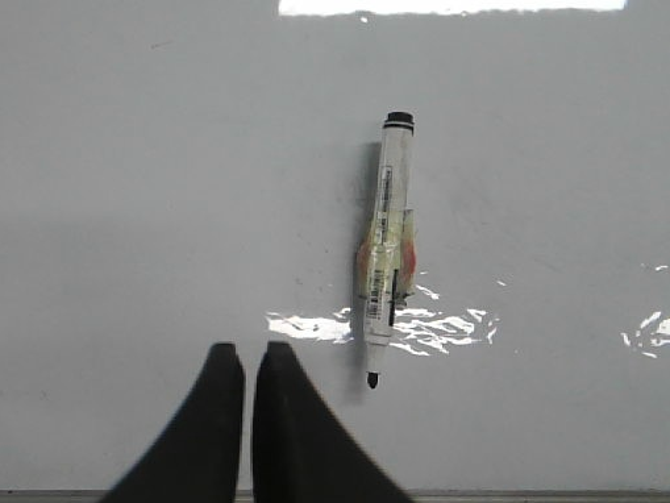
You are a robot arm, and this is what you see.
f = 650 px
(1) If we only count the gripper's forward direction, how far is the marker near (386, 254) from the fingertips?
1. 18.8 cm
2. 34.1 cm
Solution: 1
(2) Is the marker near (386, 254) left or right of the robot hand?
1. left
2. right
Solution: 2
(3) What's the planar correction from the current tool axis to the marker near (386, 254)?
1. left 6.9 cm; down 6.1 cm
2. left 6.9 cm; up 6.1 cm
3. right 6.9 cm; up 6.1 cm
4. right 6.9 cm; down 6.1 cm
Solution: 4
